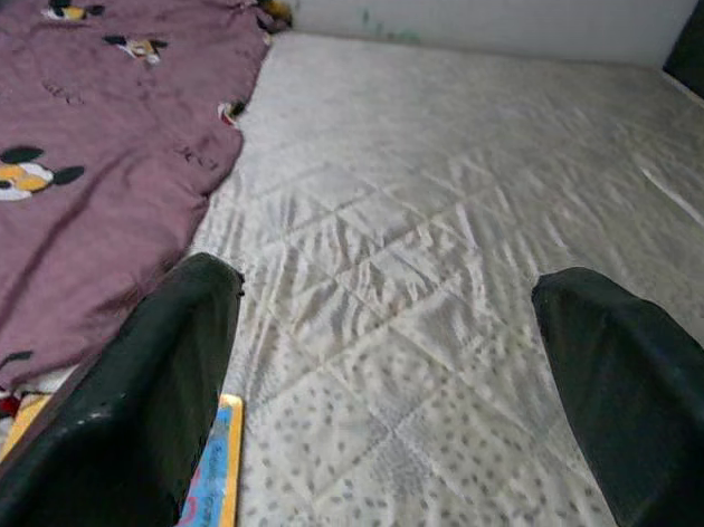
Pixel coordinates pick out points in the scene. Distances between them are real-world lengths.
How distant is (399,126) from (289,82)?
0.919 feet

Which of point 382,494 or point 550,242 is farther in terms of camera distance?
point 550,242

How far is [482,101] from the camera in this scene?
101.8cm

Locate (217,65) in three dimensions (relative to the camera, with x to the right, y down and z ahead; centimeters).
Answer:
(-28.2, -41.6, 95.4)

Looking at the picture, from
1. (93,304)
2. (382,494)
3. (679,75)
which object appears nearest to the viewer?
(382,494)

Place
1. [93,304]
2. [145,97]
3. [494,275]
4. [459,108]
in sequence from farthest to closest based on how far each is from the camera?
[459,108] > [145,97] > [494,275] > [93,304]

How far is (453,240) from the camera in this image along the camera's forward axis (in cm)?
64.5

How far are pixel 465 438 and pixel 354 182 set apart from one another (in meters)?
0.43

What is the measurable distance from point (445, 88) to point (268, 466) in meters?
0.92

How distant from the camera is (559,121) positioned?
3.231ft

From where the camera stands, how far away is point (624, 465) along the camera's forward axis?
2.87 inches

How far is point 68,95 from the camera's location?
2.635 feet

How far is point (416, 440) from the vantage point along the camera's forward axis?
1.394 feet

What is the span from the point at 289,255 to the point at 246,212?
0.349 ft

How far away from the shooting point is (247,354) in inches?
18.79

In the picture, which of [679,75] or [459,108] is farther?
[679,75]

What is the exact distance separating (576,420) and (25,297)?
1.790ft

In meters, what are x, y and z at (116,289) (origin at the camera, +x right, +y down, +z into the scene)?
(-0.244, 0.027, 0.474)

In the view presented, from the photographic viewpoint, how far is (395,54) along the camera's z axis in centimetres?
118.7

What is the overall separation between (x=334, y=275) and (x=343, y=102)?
50.6 centimetres

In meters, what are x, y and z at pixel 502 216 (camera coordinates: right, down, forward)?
(0.232, -0.073, 0.702)

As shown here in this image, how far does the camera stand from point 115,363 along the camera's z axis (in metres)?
0.06

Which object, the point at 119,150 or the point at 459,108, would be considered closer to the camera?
the point at 119,150
